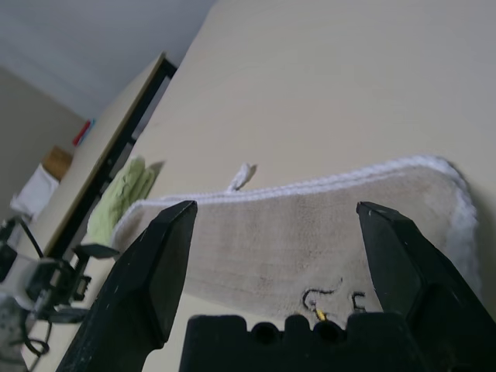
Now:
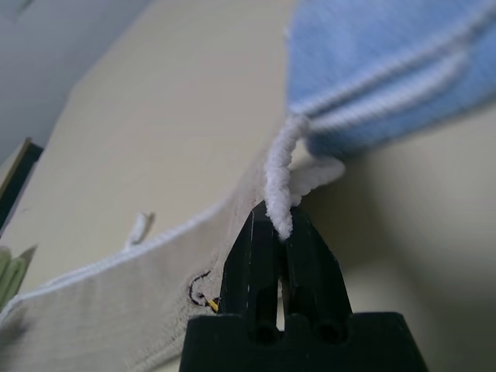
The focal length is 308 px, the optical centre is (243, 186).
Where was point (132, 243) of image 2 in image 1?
[233, 188]
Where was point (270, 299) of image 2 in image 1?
on the gripper
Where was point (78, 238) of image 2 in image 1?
[193, 167]
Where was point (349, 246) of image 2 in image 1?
hidden
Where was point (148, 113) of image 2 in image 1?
[271, 59]
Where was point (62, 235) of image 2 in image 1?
[181, 160]
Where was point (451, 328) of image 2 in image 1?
out of view
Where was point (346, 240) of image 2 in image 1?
hidden
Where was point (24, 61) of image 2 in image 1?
out of view
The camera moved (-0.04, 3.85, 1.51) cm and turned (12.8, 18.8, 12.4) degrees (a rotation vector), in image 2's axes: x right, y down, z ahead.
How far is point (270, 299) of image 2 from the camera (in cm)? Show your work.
In image 1: it moves with the camera, so can't triangulate
Estimated depth ≈ 8.2 cm
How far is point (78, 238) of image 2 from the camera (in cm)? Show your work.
In image 1: (193, 167)
Lens distortion: small
Corrected for the turn = (193, 167) rotated by (-12.8, -18.8, -12.4) degrees = (82, 263)
Shift in y = 263 − 238 = 25 px
Pixels from centre = 263 − 186 = 77 px
Depth = (focal length × move down − pixels from centre × move ahead) / shift = (308 × 3.85 − 77 × 1.51) / 25 = (1185.8 − 116.27) / 25 = 1069.53 / 25 = 42.8 cm
